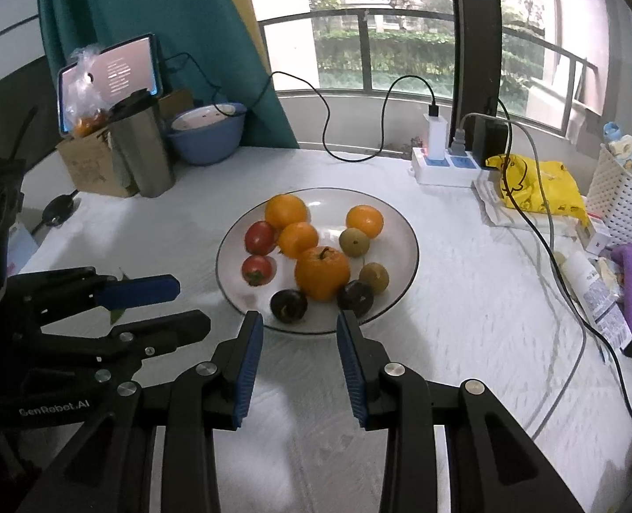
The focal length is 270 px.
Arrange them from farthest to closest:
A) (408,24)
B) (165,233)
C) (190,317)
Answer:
(408,24)
(165,233)
(190,317)

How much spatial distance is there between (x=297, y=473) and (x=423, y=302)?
0.162 metres

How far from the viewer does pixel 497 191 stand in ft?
0.915

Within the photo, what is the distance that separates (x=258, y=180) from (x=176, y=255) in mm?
166

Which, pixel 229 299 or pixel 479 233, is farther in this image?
pixel 479 233

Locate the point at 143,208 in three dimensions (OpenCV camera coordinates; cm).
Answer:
(-26.8, -7.3, 35.8)

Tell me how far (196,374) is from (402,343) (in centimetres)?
15.7

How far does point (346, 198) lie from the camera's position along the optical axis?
11.22 inches

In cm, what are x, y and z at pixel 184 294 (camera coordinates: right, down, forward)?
(-12.7, 3.8, 24.0)

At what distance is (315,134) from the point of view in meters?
1.870

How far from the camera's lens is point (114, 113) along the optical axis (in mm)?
267

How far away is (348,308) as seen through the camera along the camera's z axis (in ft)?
0.632

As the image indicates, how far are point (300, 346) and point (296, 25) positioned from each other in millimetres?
2055

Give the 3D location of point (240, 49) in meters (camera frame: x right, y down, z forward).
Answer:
(-0.109, -0.312, 0.310)

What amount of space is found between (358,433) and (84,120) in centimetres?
59.3

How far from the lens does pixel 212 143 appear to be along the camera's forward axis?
392 millimetres

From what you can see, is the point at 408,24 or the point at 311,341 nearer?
the point at 311,341

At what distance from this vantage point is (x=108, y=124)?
0.274 metres

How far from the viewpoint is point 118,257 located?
28.3cm

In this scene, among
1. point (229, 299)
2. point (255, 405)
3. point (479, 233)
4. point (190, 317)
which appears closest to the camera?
point (190, 317)

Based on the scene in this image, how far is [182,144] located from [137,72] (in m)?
0.244

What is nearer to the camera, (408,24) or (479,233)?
(479,233)

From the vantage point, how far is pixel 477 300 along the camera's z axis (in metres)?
0.205
